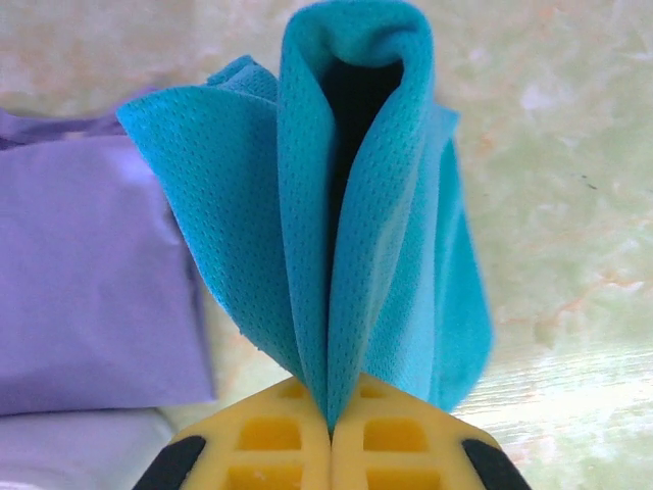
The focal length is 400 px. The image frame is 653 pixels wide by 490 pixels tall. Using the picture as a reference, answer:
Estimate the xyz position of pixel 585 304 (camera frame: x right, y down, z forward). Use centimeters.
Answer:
(17.1, 4.0, 26.3)

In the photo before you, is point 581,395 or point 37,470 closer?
point 37,470

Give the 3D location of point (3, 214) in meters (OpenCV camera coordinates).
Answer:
(-0.226, -0.021, 0.277)

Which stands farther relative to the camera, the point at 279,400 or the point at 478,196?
the point at 478,196

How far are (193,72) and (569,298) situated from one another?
0.993ft

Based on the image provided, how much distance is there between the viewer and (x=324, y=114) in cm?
7.1

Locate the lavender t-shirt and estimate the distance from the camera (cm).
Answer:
(93, 277), 27.2 cm

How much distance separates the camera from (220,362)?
29.5cm

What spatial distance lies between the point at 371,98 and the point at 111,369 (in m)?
0.279

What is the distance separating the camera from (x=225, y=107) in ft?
0.263

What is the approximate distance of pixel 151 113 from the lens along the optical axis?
79 millimetres

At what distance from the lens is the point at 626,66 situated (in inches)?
9.92

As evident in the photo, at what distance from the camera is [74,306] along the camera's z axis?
0.276 meters

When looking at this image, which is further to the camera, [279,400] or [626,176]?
[626,176]

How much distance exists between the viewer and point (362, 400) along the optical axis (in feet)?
0.251

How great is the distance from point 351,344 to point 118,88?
304 millimetres

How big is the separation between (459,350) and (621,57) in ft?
0.697

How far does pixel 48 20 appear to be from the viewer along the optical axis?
0.973ft
